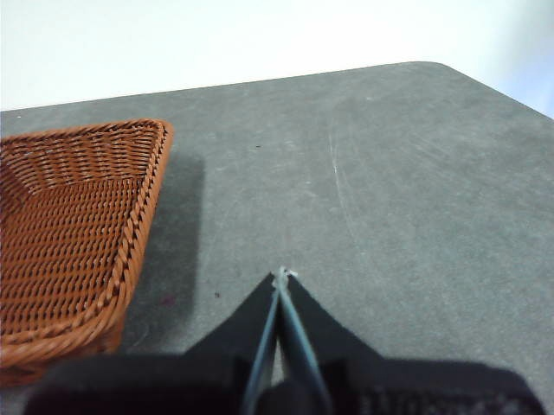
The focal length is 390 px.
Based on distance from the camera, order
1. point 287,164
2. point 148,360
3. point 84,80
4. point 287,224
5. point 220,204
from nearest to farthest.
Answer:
point 148,360 < point 287,224 < point 220,204 < point 287,164 < point 84,80

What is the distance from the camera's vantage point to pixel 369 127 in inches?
20.17

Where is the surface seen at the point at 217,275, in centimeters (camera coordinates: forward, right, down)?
(30.3, -5.1, 5.4)

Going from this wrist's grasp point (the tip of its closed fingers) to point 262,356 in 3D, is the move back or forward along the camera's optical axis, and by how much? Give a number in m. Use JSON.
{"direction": "back", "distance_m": 0.045}

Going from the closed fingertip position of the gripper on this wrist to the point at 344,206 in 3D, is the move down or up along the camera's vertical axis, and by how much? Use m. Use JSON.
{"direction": "up", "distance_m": 0.026}

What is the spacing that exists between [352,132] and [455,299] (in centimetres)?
28.5

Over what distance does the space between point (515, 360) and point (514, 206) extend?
0.167 m

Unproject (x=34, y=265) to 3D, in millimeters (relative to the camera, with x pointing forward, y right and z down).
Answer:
(311, -198, 47)

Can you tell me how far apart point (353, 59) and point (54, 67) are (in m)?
0.516

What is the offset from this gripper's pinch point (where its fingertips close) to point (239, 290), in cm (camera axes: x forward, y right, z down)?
(15.5, -3.3, 3.6)

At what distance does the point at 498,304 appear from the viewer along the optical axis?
26.3 centimetres

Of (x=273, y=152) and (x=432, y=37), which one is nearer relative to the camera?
(x=273, y=152)

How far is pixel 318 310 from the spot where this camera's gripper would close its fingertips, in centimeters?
3.5

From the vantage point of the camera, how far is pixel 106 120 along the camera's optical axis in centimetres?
59.7

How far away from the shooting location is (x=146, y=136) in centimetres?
40.5

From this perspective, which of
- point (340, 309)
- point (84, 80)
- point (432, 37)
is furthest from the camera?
point (432, 37)

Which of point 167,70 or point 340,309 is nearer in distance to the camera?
point 340,309

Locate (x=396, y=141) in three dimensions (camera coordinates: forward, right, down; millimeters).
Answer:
(473, 136, -79)

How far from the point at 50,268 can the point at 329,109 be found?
415 mm

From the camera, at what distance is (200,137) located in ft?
1.712

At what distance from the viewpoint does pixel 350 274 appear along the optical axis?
0.295 m

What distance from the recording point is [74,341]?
194mm

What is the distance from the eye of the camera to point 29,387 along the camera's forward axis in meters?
0.233

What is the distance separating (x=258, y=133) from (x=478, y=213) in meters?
0.289

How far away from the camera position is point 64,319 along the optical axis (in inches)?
10.51

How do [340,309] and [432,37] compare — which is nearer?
[340,309]

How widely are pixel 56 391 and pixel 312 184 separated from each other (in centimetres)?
36.1
